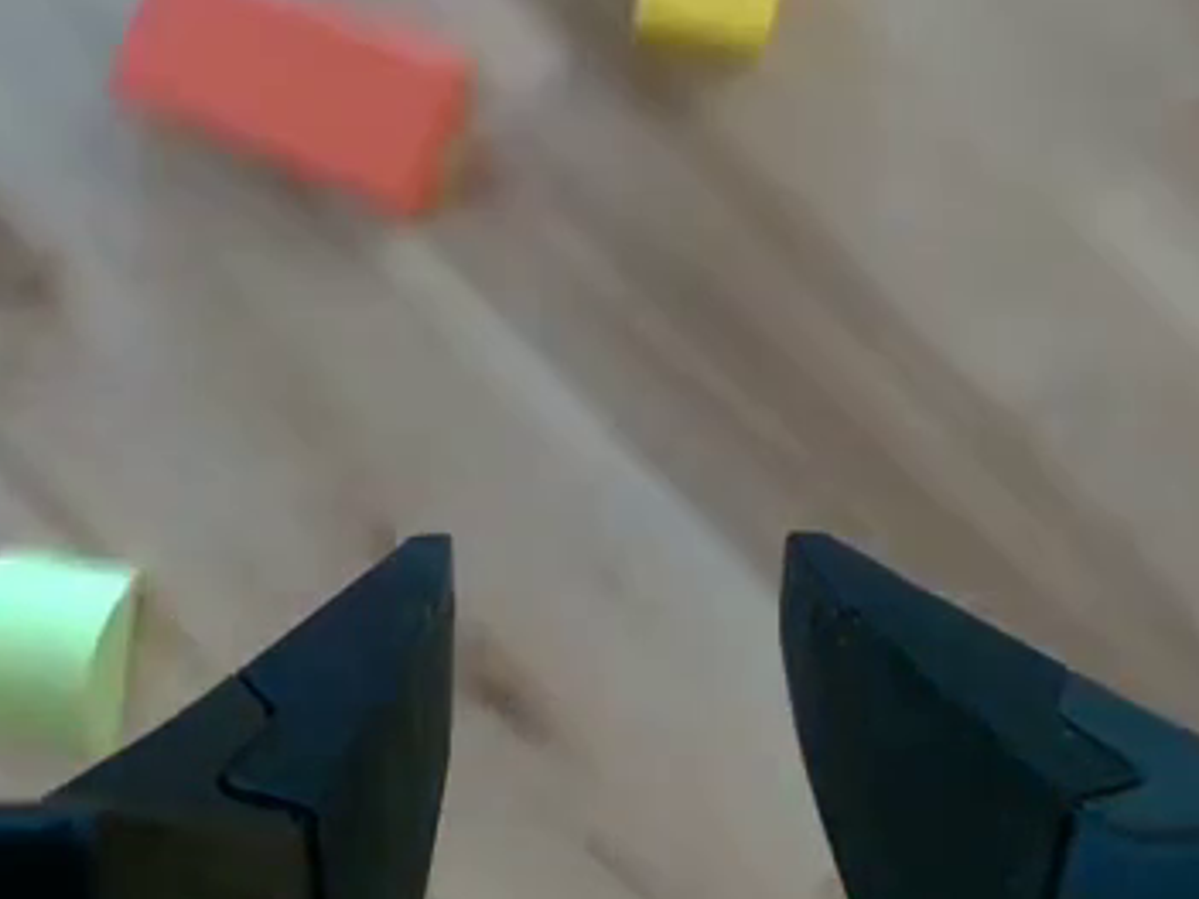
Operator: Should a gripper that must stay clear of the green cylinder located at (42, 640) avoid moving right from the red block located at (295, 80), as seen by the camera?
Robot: no
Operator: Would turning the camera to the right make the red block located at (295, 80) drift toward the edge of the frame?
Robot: yes
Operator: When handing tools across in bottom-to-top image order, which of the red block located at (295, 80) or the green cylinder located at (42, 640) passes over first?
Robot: the green cylinder
